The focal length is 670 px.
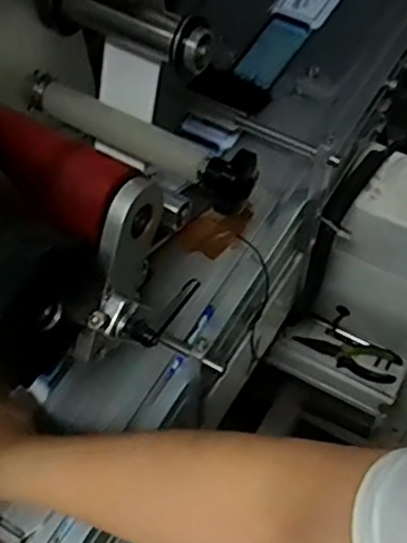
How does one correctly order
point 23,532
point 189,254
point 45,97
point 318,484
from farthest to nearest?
point 189,254
point 45,97
point 23,532
point 318,484

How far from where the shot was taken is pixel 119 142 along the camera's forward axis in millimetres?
547

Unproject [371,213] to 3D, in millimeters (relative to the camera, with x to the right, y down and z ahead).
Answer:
(195, -65, 780)

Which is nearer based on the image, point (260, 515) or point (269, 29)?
point (260, 515)

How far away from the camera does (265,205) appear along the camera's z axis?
2.259ft

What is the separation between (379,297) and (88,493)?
60.1 centimetres

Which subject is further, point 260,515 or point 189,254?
point 189,254

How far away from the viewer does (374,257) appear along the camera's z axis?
849mm

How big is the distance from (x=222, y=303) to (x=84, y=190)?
22.2cm

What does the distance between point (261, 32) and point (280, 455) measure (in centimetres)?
58.5

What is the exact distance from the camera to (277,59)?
76.9cm

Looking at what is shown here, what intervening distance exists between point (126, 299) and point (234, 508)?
0.582 ft

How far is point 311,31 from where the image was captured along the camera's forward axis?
2.606 ft

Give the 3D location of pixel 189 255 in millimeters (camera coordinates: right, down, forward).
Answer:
(-13, -12, 627)

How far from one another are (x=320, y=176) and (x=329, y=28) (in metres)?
0.229

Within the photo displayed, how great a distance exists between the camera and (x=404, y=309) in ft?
2.925

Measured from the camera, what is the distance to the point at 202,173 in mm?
512

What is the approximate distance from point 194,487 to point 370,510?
11.0cm

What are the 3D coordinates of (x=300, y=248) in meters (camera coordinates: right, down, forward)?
(0.104, -0.023, 0.720)

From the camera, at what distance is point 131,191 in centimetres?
44.6

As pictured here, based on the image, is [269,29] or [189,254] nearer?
[189,254]

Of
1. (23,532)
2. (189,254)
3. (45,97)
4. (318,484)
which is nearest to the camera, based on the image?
(318,484)

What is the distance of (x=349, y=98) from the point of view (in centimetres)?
75.3
